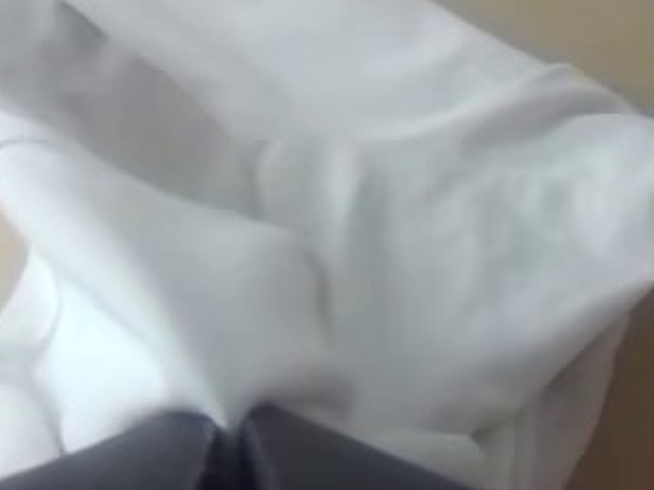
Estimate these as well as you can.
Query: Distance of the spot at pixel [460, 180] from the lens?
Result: 33.0 centimetres
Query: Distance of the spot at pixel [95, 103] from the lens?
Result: 34.8 centimetres
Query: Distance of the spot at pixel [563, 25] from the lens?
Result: 42.2 centimetres
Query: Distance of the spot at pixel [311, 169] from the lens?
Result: 34.2 centimetres
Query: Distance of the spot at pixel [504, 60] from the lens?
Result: 38.2 centimetres
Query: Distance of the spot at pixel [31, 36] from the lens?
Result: 36.0 centimetres
